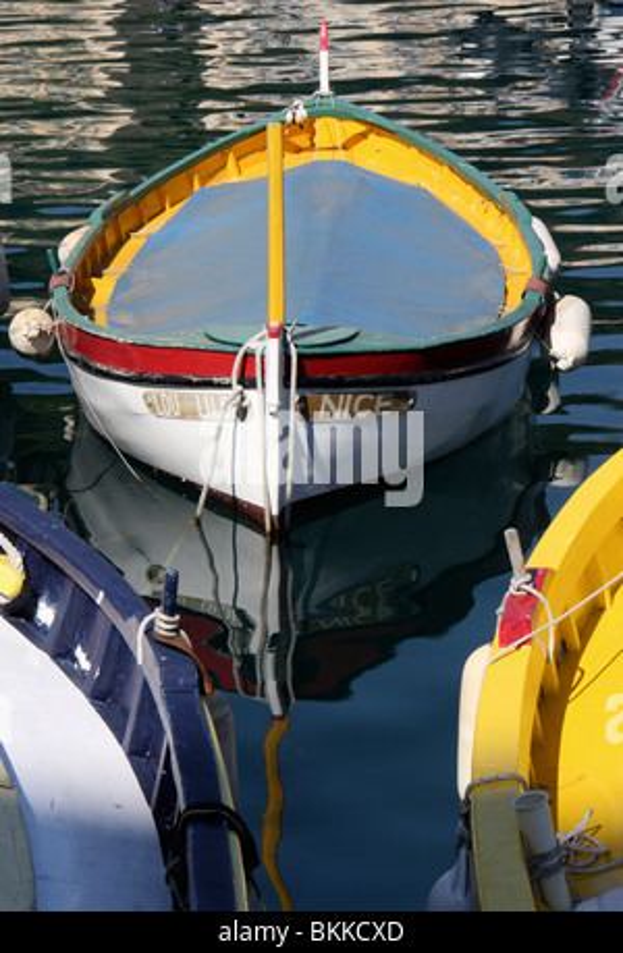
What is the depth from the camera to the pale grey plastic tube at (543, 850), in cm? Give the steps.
Edges: (528, 790), (556, 911)
Actual size parallel to the image plane: about 40.5 cm
Size in pixels = sqrt((556 - 528)^2 + (911 - 790)^2) = 124 px
Focal length: about 1540 px
Distance from the camera = focal length * actual size / size in pixels = 1540 * 40.5 / 124 = 503.0 cm
